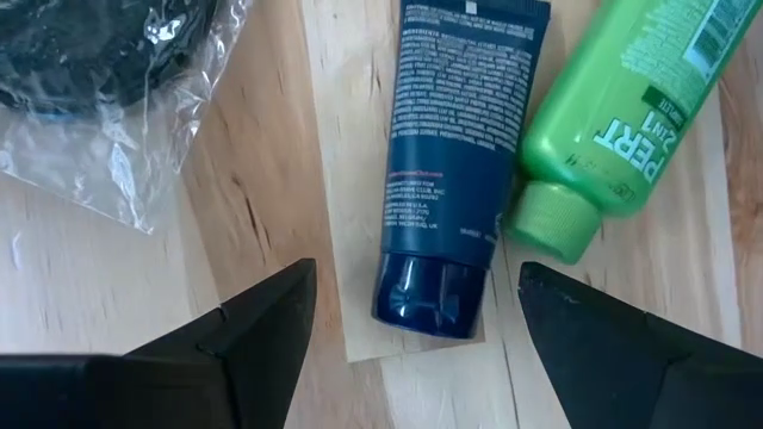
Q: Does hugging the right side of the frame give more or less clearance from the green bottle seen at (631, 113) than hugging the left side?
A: Less
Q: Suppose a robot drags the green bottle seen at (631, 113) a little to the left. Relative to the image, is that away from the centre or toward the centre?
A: Toward the centre
